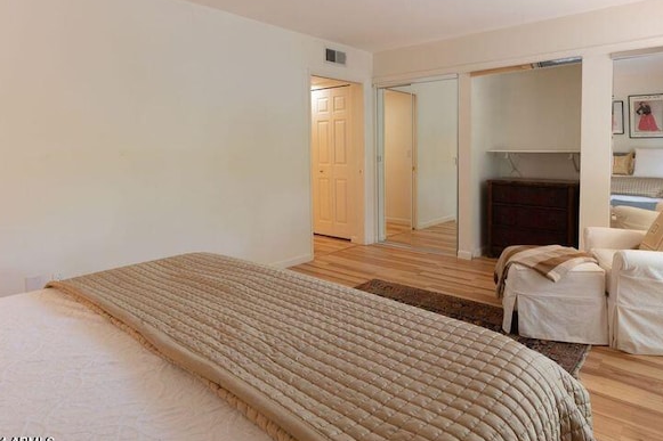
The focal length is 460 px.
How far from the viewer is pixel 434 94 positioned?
6.79 meters

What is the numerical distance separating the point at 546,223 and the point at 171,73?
383 cm

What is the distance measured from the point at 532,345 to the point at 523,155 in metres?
3.15

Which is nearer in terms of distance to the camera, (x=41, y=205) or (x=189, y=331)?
(x=189, y=331)

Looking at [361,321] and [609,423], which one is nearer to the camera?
[361,321]

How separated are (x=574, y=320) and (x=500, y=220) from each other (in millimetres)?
2423

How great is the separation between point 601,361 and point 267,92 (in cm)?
347

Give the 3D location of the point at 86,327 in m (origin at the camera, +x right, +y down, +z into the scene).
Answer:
(-0.76, 0.33, 1.46)

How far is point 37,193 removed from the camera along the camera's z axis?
9.96 ft

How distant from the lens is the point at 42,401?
102cm

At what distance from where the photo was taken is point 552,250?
313 cm

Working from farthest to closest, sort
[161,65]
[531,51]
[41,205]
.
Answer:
[531,51] > [161,65] > [41,205]

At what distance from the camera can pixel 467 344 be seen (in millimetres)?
1192

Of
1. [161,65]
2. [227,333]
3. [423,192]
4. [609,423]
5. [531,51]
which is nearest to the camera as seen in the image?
[227,333]

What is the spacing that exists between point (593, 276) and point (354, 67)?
11.9 ft

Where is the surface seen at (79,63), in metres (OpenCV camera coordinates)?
(-1.71, -1.07, 3.18)

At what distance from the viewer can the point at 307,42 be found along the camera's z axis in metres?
4.80

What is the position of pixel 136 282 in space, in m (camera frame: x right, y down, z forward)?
(-0.79, 0.25, 1.89)

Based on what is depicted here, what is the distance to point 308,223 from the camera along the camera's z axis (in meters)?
5.03

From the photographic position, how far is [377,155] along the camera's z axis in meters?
5.82

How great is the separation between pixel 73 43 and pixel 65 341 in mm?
2551

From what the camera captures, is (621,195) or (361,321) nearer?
(361,321)

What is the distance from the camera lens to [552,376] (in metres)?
1.13
